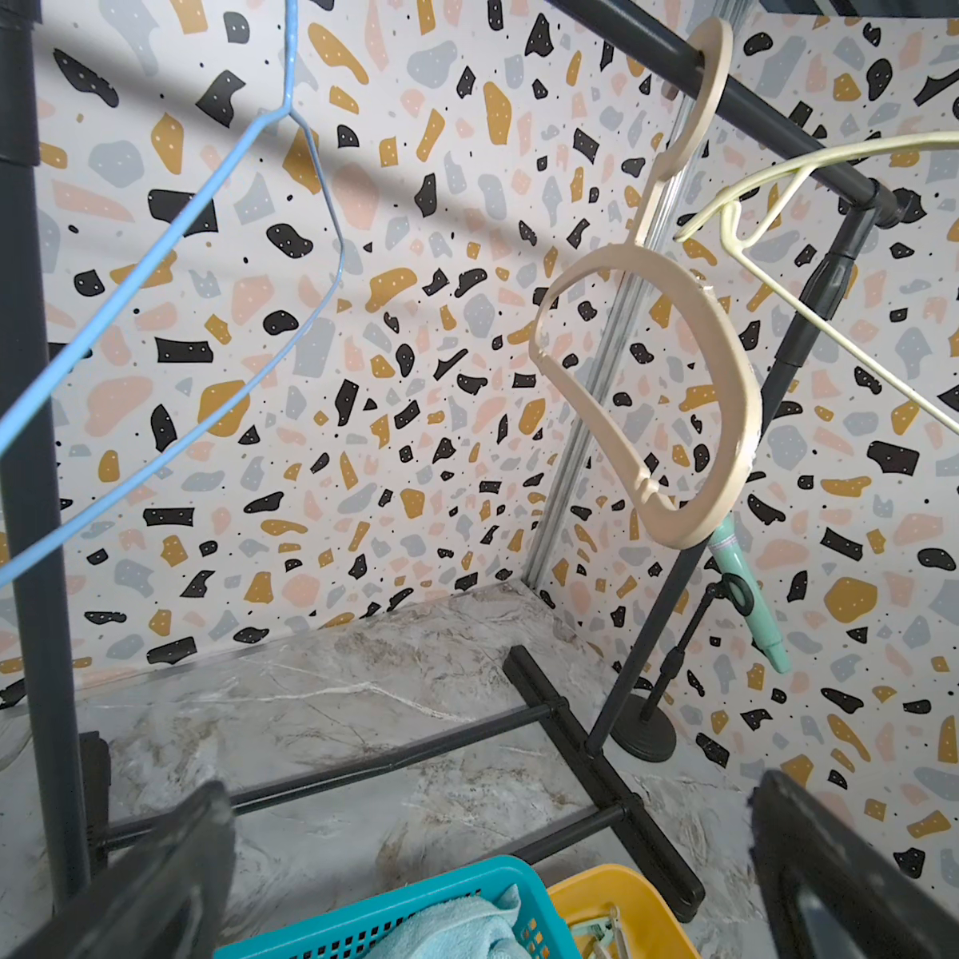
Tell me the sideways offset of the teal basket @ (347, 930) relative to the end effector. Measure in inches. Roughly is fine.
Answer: It's 4 inches left.
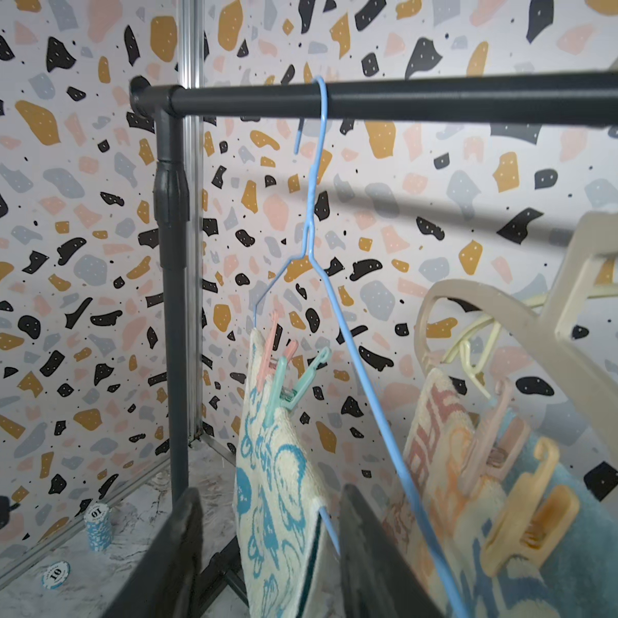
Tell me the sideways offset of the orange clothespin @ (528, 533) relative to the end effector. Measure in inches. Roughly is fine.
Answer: It's 5 inches right.
